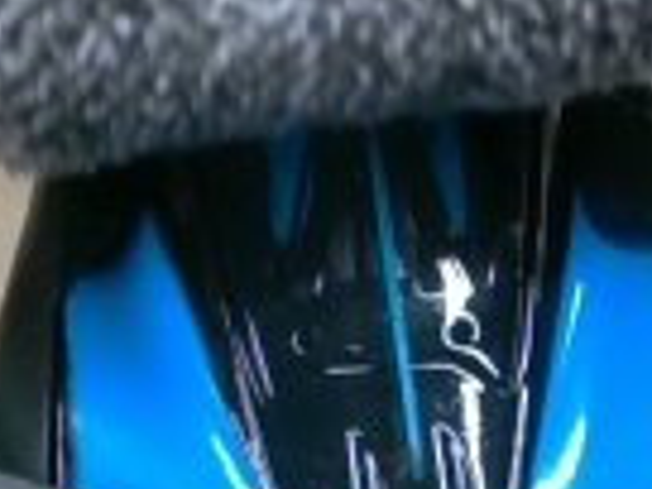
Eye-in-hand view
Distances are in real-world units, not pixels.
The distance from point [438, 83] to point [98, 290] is twenty-eight millimetres.
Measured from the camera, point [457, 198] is seventy-nine millimetres away.
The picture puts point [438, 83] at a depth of seventy millimetres.
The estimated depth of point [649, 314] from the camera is seventy-six millimetres.
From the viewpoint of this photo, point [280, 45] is sixty-six millimetres away.
